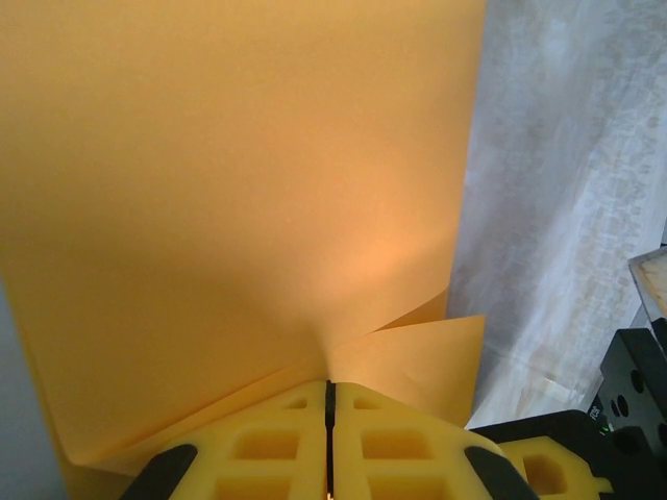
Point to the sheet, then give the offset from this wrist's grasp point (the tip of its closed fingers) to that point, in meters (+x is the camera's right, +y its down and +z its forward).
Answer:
(240, 188), offset (-0.015, -0.045, -0.028)

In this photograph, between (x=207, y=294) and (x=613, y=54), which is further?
(x=613, y=54)

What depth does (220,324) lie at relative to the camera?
6.9cm

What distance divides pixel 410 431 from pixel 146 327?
46 millimetres

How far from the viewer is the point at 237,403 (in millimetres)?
76

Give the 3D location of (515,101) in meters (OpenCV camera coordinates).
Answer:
(0.060, -0.048, 0.129)

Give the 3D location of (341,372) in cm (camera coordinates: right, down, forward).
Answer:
(0.3, 2.7, 9.4)

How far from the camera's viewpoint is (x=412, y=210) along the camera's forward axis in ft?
0.329

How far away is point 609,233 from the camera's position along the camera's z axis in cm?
26.7

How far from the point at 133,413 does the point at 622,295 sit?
1.371 ft

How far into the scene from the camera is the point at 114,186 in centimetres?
5.2

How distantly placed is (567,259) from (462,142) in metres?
0.139

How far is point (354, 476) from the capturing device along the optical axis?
0.056m

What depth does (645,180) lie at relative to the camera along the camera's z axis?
310 millimetres

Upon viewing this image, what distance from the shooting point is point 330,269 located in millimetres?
85

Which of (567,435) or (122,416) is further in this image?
(567,435)

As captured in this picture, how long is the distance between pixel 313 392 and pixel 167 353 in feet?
0.105

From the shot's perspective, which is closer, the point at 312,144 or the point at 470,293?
the point at 312,144
